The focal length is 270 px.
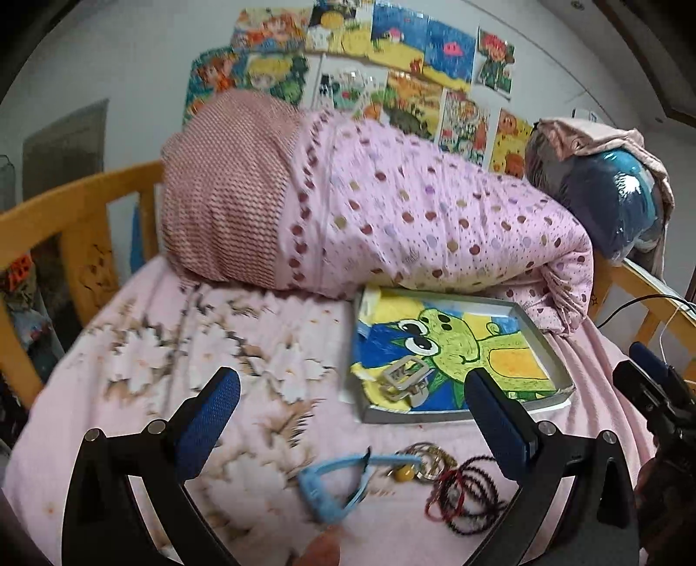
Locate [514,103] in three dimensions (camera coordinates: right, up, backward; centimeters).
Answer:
(84.1, 96.6, -90.0)

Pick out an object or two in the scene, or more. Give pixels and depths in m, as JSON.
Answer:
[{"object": "yellow bead", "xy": [404, 473], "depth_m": 0.207}, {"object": "rolled pink dotted quilt", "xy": [392, 209], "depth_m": 0.401}, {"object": "shallow grey tray", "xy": [542, 344], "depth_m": 0.396}, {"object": "light blue watch", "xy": [335, 483], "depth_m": 0.203}]

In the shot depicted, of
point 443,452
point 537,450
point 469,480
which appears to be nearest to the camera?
point 537,450

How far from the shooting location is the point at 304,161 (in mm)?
391

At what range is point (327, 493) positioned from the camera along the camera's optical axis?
169 mm

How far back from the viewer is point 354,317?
43.4 cm

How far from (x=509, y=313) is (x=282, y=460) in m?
0.507

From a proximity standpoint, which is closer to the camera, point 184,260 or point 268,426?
point 268,426

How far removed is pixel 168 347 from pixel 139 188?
13.77 inches

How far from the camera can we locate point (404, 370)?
323 millimetres

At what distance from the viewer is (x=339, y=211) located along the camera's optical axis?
37.2 cm

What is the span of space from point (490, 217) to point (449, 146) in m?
0.821

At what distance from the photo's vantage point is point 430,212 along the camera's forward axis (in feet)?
1.343

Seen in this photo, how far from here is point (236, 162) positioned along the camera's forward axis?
1.199 ft

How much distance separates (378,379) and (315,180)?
0.998ft

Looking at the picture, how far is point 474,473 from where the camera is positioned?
219 millimetres

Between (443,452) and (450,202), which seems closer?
(443,452)

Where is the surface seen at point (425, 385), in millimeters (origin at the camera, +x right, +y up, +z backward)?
(93, -112, -302)
